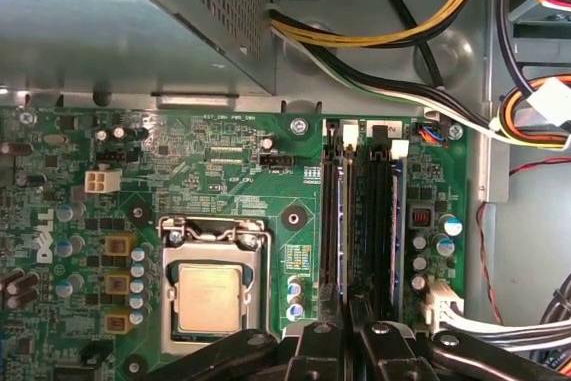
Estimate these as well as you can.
Considering only width, is the dull silver metal lid seen at (208,296) narrow enough to pass between fingers opened to 20 millimeters? Return a boolean. -> False
For the glossy green motherboard seen at (231,161) to reach the location of the dull silver metal lid seen at (208,296), what distances along the camera's left/right, up/down and forward/back are needed? -> Left by 10 millimeters, down by 62 millimeters, back by 5 millimeters
